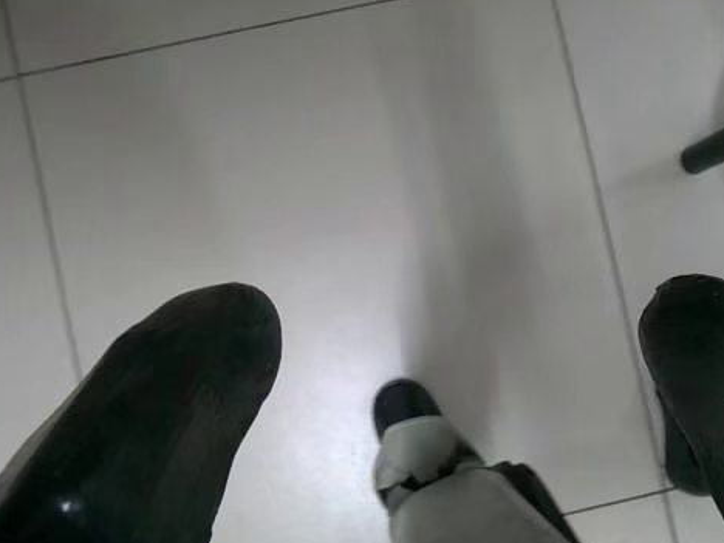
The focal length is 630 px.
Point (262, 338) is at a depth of 9.5 centimetres.
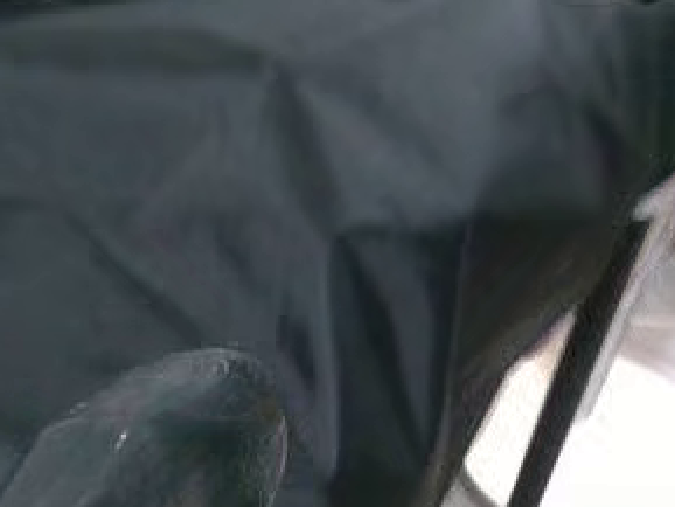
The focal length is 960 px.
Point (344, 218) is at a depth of 25.4 centimetres.
